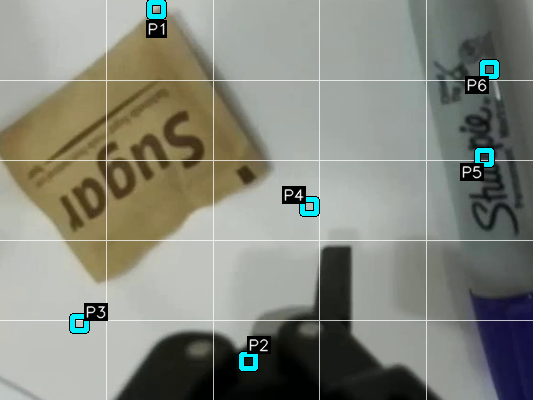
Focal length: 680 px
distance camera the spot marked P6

0.151 m.

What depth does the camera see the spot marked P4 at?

0.182 m.

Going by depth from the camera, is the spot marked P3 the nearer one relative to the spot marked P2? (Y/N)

N.

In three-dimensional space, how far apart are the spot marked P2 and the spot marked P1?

0.096 m.

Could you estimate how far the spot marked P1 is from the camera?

0.176 m.

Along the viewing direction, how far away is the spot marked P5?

0.155 m.

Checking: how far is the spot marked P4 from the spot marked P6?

0.059 m.

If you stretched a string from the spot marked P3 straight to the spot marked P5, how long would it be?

0.127 m.

